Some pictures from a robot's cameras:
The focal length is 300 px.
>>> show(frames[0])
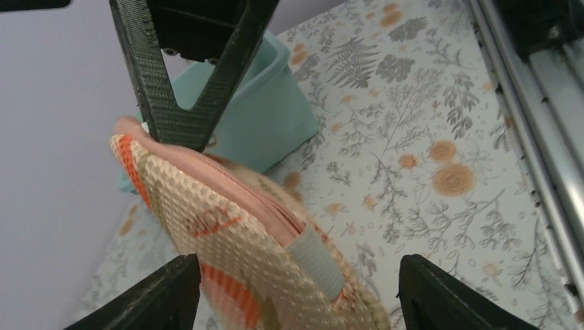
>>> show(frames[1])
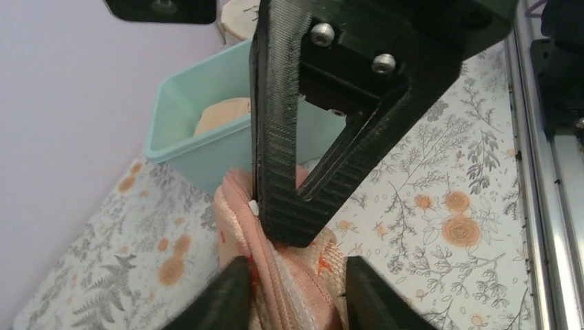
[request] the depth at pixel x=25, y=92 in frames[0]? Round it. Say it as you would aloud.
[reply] Fifty-four centimetres
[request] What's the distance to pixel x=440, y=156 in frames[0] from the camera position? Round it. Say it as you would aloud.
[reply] Thirty-four centimetres
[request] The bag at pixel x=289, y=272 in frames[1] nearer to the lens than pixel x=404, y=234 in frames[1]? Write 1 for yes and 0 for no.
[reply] 1
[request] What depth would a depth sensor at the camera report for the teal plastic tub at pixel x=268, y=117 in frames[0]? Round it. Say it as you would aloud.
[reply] Forty centimetres
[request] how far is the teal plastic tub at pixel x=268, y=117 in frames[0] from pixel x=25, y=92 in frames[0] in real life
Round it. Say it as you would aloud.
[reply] Forty-nine centimetres
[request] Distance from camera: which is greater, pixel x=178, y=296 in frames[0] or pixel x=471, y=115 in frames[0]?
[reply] Pixel x=471, y=115 in frames[0]
